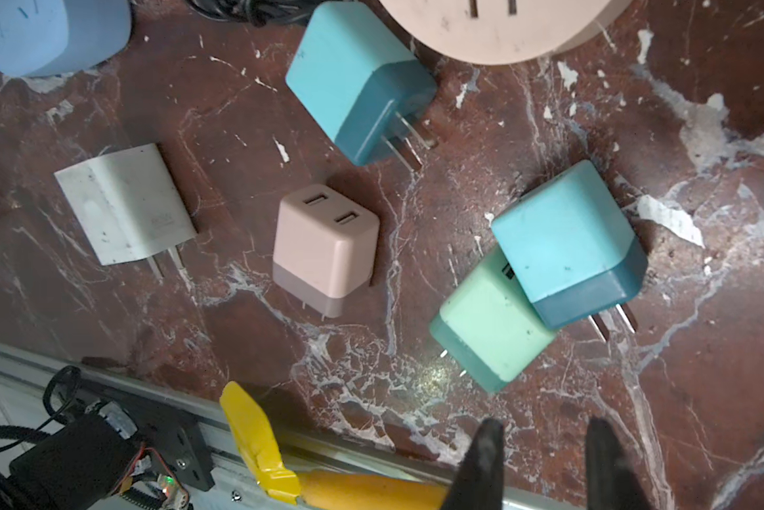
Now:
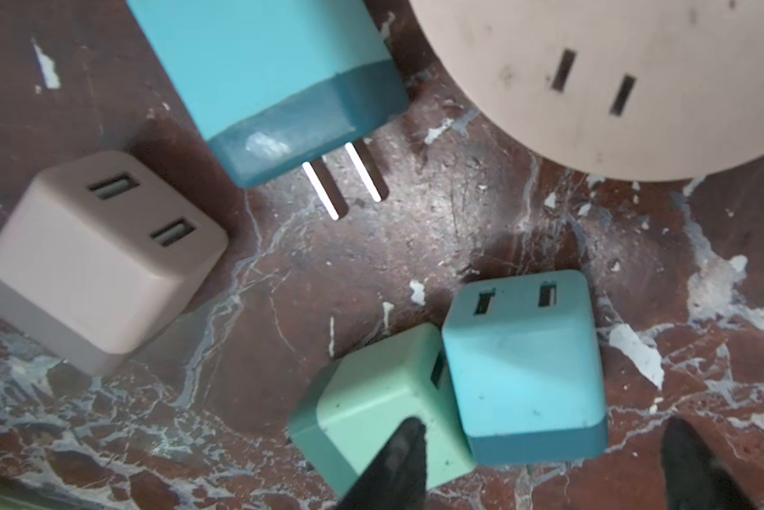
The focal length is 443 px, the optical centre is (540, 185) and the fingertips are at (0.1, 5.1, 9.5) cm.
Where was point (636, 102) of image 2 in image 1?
out of view
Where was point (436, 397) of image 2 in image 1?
[508, 283]
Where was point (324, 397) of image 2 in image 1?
[445, 302]
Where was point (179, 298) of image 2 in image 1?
[360, 258]
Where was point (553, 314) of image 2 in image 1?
[551, 185]
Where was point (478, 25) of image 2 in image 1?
[420, 3]
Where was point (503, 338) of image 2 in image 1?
[522, 214]
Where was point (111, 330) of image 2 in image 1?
[331, 283]
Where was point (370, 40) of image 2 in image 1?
[393, 50]
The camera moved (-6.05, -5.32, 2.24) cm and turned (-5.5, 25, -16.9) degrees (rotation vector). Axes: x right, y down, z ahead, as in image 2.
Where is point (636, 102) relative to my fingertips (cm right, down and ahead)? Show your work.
Same point in image 1: out of view, so can't triangulate
Depth by eye: about 8.9 cm
Right of the camera: about 1.9 cm
Down from the camera: about -1.5 cm
Offset = (right, down, depth) - fingertips = (1.9, -1.5, 8.9) - (0.1, 5.1, 9.5) = (1.8, -6.6, -0.6) cm
Would the fingertips close on that exact spot? no
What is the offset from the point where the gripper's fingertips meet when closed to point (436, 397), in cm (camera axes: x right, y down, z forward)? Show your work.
Same point in image 1: (508, 283)
Lens distortion: small
Corrected for the turn = (508, 283) rotated by (5.5, -25, 16.9) degrees = (272, 204)
Disparity in y = 204 - 397 = -193 px
Pixels from centre = 204 - 185 = 19 px
Depth = (focal length * move down - pixels from centre * move ahead) / disparity = (443 * (-5.32) - 19 * 2.24) / (-193) = (-2356.76 - 42.56) / (-193) = -2399.32 / (-193) = 12.4 cm
Right of the camera: about -2.9 cm
Down from the camera: about 5.5 cm
Offset = (right, down, depth) - fingertips = (-2.9, 5.5, 12.4) - (0.1, 5.1, 9.5) = (-3.0, 0.4, 2.9) cm
Would the fingertips close on that exact spot? no
